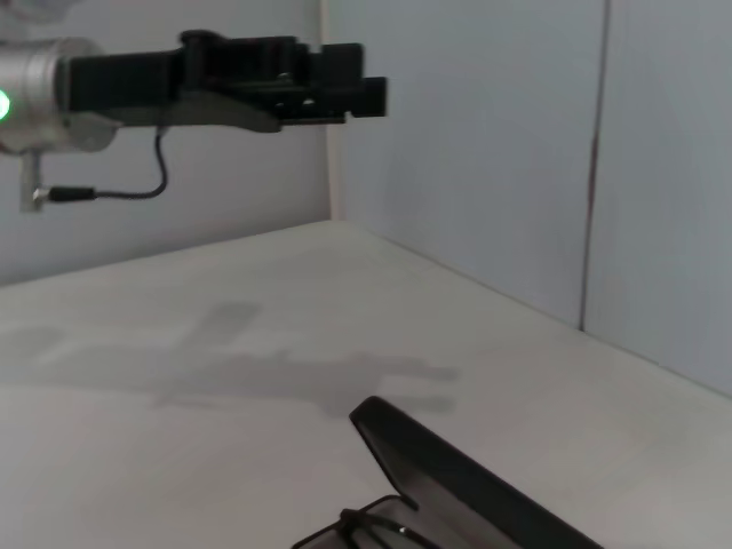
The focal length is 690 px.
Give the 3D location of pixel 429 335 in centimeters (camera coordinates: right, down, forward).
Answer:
(4.2, 4.4, 51.6)

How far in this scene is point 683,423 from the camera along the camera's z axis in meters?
0.408

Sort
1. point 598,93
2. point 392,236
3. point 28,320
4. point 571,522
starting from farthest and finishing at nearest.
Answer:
point 392,236
point 28,320
point 598,93
point 571,522

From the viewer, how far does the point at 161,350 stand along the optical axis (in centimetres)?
53.6

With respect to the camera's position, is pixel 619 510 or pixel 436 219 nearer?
pixel 619 510

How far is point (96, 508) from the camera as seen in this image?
0.364 meters

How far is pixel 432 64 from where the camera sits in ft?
1.991

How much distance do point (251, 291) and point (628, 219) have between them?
13.10 inches

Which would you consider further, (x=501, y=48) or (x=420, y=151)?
(x=420, y=151)

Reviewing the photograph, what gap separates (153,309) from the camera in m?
0.610

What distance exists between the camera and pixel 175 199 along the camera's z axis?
0.743 meters

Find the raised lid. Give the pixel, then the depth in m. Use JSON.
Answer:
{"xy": [459, 475], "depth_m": 0.266}

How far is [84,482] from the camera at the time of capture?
1.264ft

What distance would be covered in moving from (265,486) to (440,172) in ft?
1.152

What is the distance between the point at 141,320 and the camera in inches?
23.16

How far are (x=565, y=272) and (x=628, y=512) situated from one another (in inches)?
8.28

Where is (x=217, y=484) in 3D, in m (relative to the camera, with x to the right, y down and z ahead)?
(-0.084, 0.113, 0.377)

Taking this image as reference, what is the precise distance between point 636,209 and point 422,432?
0.247 meters
